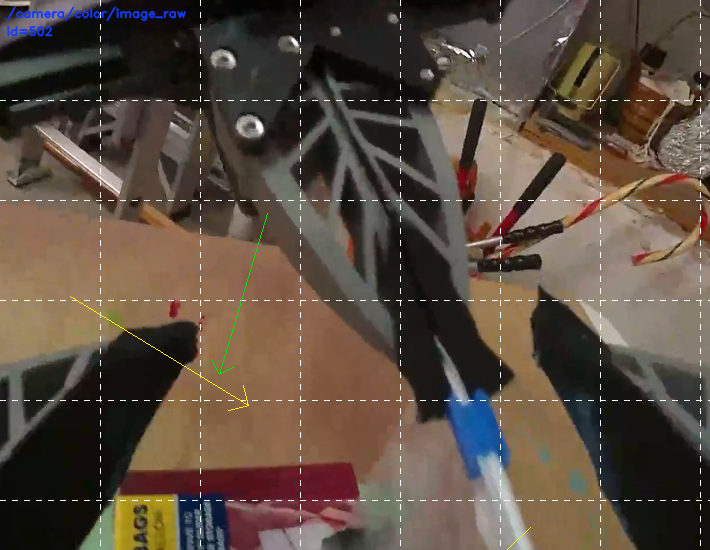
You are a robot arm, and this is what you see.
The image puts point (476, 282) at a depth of 41cm.
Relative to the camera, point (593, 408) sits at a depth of 10cm.
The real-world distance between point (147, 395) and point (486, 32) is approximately 140cm.
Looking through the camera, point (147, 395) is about 10cm away.
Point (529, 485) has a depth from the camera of 29cm.
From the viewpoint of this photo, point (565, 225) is 107cm away.
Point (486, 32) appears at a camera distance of 129cm.
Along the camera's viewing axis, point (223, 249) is 33cm out.
